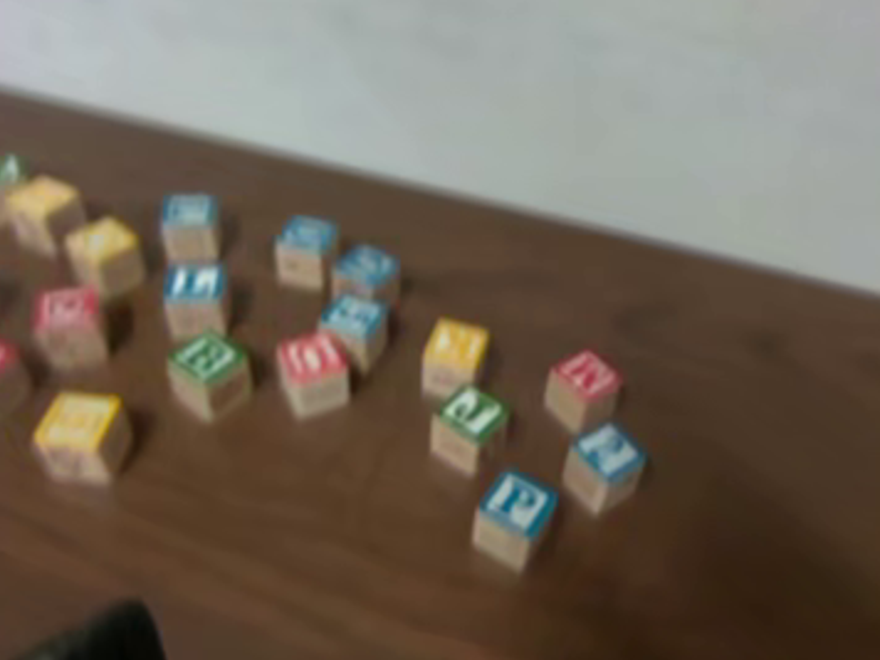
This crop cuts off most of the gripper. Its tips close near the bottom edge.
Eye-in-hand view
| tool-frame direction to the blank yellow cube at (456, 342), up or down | down |
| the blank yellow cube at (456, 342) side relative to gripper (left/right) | left |
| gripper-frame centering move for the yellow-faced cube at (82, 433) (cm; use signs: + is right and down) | (-22, 12) |
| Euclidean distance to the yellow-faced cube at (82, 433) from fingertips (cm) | 36 |
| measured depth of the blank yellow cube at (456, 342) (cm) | 45 |
